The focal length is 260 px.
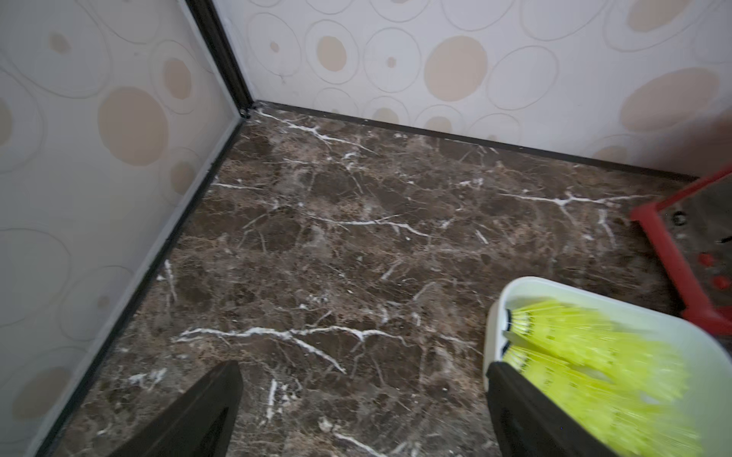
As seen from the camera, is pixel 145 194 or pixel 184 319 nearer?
pixel 184 319

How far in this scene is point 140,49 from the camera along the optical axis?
1.213 ft

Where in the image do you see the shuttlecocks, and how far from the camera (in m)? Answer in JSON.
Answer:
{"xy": [593, 355], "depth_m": 0.293}

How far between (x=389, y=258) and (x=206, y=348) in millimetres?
276

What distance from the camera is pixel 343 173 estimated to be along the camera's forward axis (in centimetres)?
46.9

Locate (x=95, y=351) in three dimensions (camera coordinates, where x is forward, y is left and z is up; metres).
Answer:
(0.358, 0.374, -0.163)

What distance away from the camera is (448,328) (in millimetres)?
351

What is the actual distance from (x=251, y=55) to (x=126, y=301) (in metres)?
0.463

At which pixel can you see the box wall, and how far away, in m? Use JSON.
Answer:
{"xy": [493, 336], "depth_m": 0.301}

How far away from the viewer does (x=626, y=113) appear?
0.440 meters

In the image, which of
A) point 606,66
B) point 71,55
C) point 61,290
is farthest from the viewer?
point 606,66

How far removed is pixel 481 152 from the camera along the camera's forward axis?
1.616 feet

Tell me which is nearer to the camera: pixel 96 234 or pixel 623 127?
pixel 96 234

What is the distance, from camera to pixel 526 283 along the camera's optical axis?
315mm

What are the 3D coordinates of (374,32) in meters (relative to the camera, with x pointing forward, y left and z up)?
(0.428, -0.021, 0.308)

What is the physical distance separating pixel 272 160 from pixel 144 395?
37.0cm

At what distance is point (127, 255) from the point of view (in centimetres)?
40.3

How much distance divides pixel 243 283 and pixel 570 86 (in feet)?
1.983

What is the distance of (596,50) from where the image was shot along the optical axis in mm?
382
